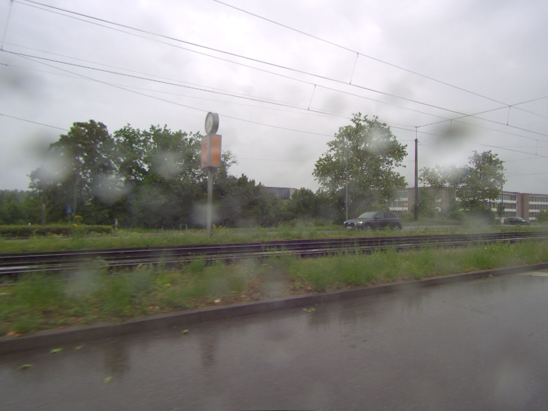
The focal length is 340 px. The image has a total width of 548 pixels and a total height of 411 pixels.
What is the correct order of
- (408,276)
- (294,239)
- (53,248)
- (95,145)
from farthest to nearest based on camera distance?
(95,145)
(294,239)
(53,248)
(408,276)

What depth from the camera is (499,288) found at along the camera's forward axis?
338 inches

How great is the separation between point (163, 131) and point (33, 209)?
1973cm

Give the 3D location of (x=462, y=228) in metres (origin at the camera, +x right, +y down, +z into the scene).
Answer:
(12.95, 1.54, 23.02)

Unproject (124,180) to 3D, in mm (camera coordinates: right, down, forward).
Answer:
(-18078, -2887, 40969)

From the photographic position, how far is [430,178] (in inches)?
1869

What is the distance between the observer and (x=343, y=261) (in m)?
6.30

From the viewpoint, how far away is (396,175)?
39600mm

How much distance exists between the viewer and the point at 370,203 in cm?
4648

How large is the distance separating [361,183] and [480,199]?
2739cm

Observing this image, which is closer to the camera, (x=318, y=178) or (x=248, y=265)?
(x=248, y=265)

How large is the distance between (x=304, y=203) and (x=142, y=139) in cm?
2275

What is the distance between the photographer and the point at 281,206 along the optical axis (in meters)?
44.5

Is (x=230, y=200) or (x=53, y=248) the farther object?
(x=230, y=200)

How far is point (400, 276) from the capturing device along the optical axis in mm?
6570

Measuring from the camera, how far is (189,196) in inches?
1512

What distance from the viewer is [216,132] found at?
1425cm

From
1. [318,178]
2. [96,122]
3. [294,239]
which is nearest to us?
[294,239]

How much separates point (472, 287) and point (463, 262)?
0.79m

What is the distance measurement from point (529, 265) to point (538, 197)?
991 centimetres

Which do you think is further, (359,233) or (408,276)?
(359,233)

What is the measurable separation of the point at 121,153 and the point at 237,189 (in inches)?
528

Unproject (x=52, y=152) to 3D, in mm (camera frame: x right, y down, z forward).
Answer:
(-24117, -5533, 37148)
